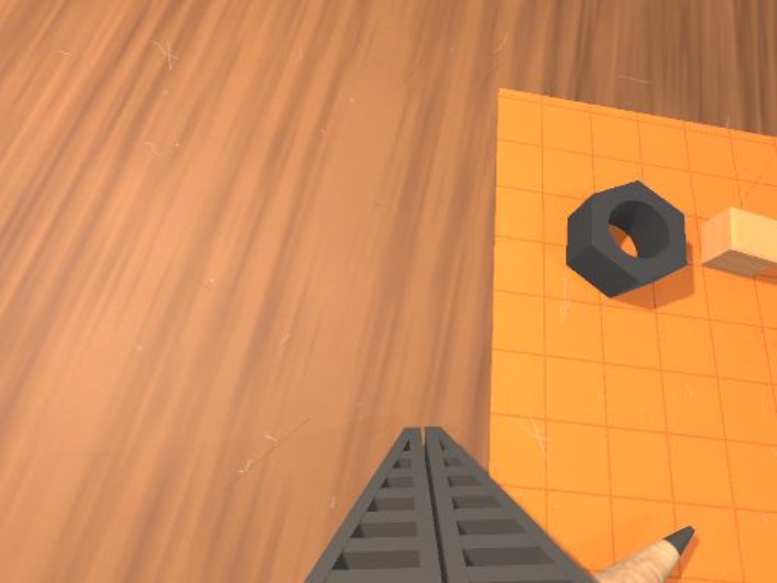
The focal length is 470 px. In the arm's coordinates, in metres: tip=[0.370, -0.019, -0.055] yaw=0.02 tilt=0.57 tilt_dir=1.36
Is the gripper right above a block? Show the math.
Block: pixel (739, 242)
Spot straight below the gripper: (416, 448)
Gap right in the picture ≈ 0.109 m
Gap up in the picture ≈ 0.063 m
Picture right, in the arm's axes = (cos(yaw), sin(yaw)) = (cos(0.02), sin(0.02)) = (1.000, 0.020)
Picture up, in the arm's axes = (-sin(yaw), cos(yaw)) = (-0.020, 1.000)
Move = gap right × picture right + gap up × picture up = 0.109 × (1.000, 0.020) + 0.063 × (-0.020, 1.000) = (0.108, 0.065) m
Target = tip + move = (0.370, -0.019) + (0.108, 0.065) = (0.478, 0.046) m
Length of the move = √(0.108² + 0.065²) = 0.126 m
Lined up (within 0.02 m)? 0.126 ≥ 0.02, so no
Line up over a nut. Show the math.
Nut: pixel (639, 225)
Spot straight below the gripper: (416, 448)
Gap right in the picture ≈ 0.080 m
Gap up in the picture ≈ 0.071 m
Picture right, in the arm's axes = (cos(yaw), sin(yaw)) = (cos(0.02), sin(0.02)) = (1.000, 0.020)
Picture up, in the arm's axes = (-sin(yaw), cos(yaw)) = (-0.020, 1.000)
Move = gap right × picture right + gap up × picture up = 0.080 × (1.000, 0.020) + 0.071 × (-0.020, 1.000) = (0.079, 0.073) m
Target = tip + move = (0.370, -0.019) + (0.079, 0.073) = (0.449, 0.054) m
Length of the move = √(0.079² + 0.073²) = 0.108 m
Lined up before moving (within 0.02 m)? 0.108 ≥ 0.02, so no
